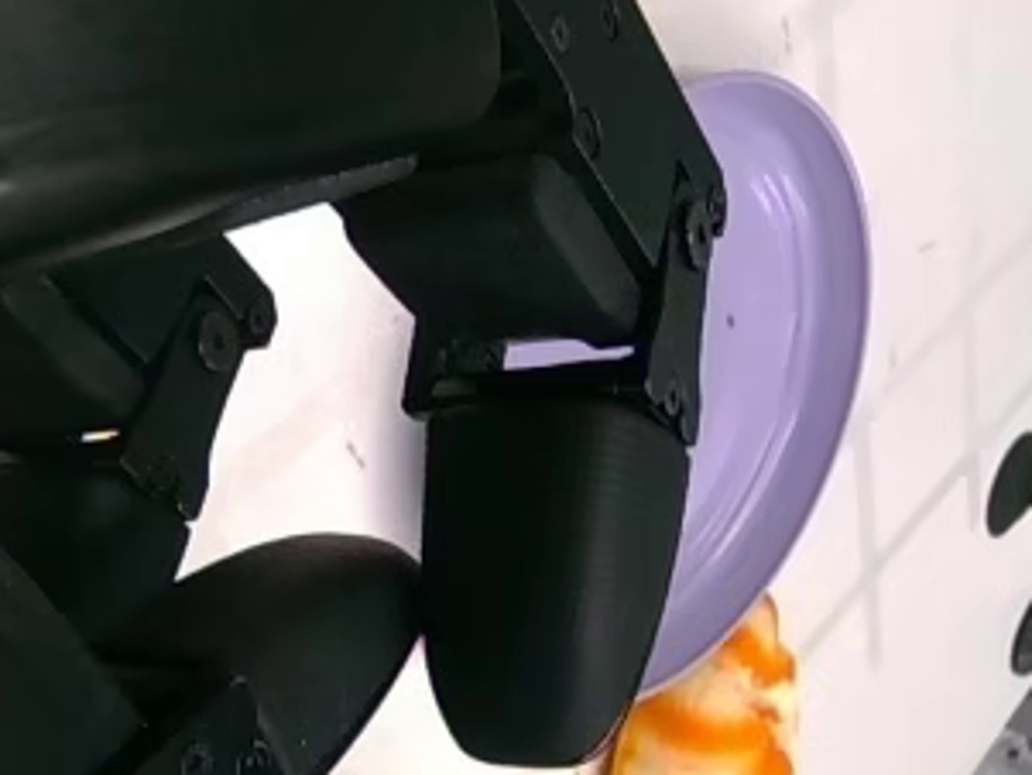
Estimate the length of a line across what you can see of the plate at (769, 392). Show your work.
Physical size ~ 17.7 cm
Edges: (748, 605), (787, 79)
Size in the image = sqrt((787 - 748)**2 + (605 - 79)**2) = 527 px
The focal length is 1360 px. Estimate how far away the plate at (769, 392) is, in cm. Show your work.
Depth = focal length * physical size / size in the image = 1360 * 17.7 / 527 = 45.7 cm
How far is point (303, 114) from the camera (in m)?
0.08
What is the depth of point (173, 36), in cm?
7.1
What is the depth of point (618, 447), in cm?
13.2
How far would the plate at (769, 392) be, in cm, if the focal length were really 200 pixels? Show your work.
Depth = focal length * physical size / size in the image = 200 * 17.7 / 527 = 6.7 cm
